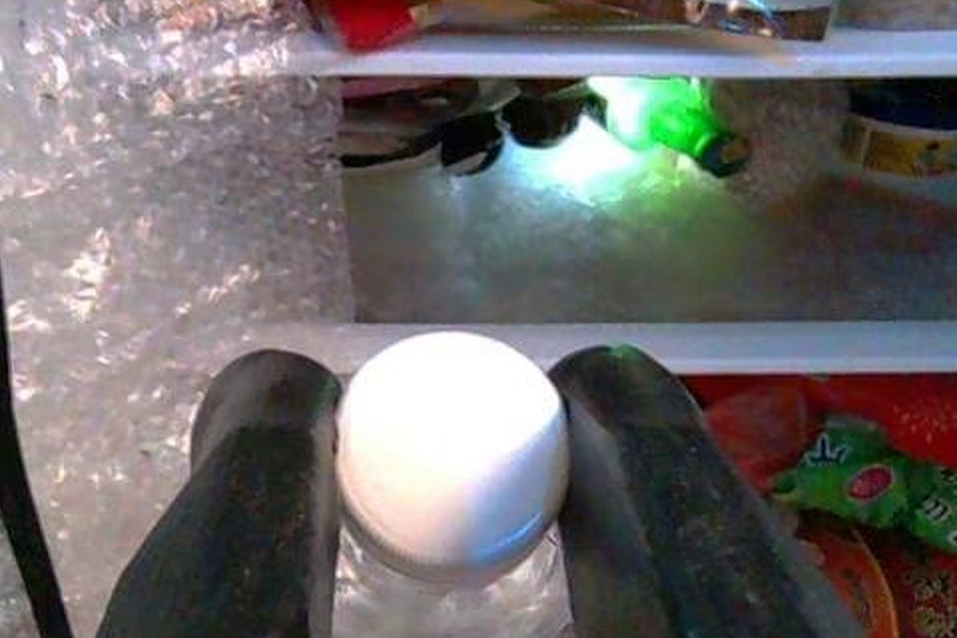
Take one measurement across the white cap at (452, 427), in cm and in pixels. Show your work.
True size ≈ 2.7 cm
Edges: (452, 333), (452, 581)
Apparent size = 581 - 333 = 248 px
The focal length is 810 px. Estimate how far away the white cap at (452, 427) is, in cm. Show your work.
Distance from the camera = focal length · true size / apparent size = 810 · 2.7 / 248 = 8.8 cm
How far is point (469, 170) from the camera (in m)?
0.60
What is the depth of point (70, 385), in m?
0.28
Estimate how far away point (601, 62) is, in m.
0.28
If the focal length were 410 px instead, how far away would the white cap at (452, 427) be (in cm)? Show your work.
Distance from the camera = focal length · true size / apparent size = 410 · 2.7 / 248 = 4.5 cm
